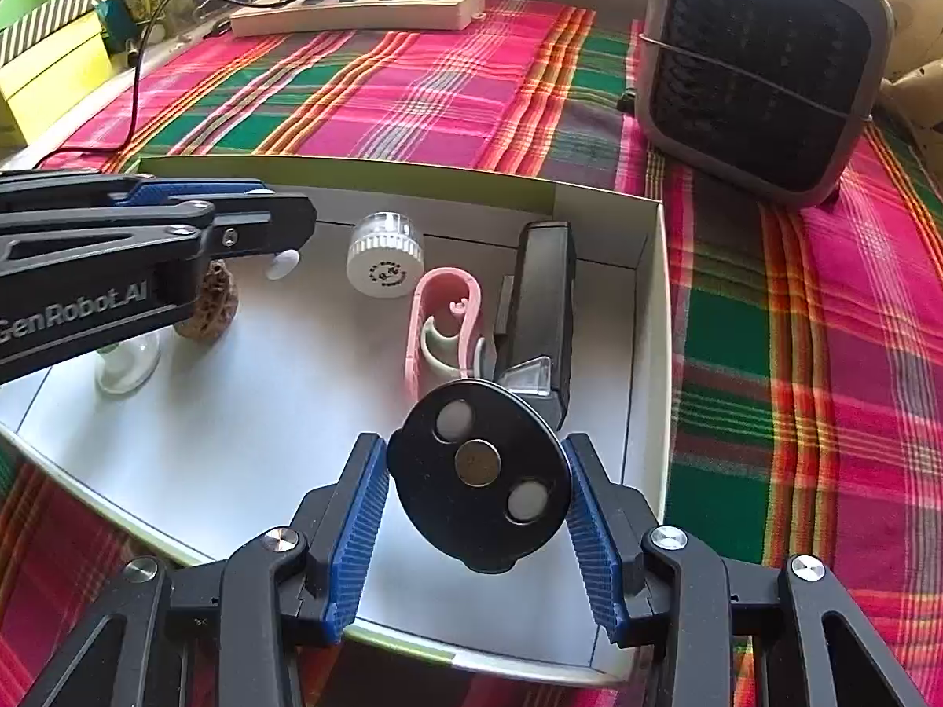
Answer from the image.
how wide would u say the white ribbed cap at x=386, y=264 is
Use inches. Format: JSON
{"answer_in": 1.0}

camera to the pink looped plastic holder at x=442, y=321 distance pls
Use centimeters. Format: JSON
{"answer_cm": 15.4}

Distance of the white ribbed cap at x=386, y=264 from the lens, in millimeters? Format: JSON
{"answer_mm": 160}

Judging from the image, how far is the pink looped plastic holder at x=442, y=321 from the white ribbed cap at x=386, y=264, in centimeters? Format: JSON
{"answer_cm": 2.8}

